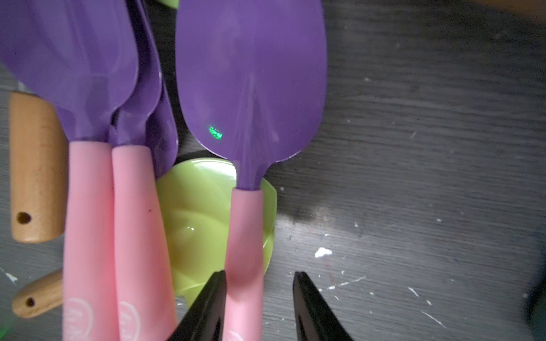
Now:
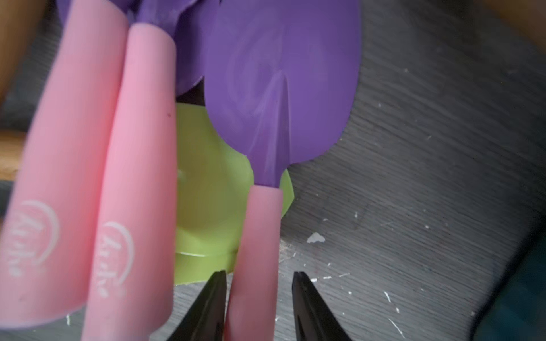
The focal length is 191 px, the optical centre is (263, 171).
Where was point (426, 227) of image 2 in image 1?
[438, 220]
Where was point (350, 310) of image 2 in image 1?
[377, 308]
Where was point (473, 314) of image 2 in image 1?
[525, 295]
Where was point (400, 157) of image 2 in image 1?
[386, 162]
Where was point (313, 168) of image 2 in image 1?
[301, 194]
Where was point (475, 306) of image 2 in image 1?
[526, 287]
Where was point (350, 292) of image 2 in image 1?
[371, 293]
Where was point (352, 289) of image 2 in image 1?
[372, 290]
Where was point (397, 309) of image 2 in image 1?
[428, 302]
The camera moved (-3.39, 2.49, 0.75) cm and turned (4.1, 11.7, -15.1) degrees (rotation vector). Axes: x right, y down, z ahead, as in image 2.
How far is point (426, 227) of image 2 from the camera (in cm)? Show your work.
In image 1: (438, 220)
Lens distortion: small
With the camera's turn undone = (438, 220) rotated by (-4.1, -11.7, 15.1) degrees = (363, 262)
Disparity in x = 363 − 426 = -63 px
Pixels from centre = 363 − 263 = 100 px
Depth = (focal length × move right − pixels from centre × move ahead) ÷ disparity = (191 × (-3.39) − 100 × 0.75) ÷ (-63) = (-647.49 − 75) ÷ (-63) = -722.49 ÷ (-63) = 11.5 cm
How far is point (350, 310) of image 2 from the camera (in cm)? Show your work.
In image 1: (377, 308)
Lens distortion: small, but non-square pixels can throw off triangulation
Estimated depth ≈ 12.8 cm
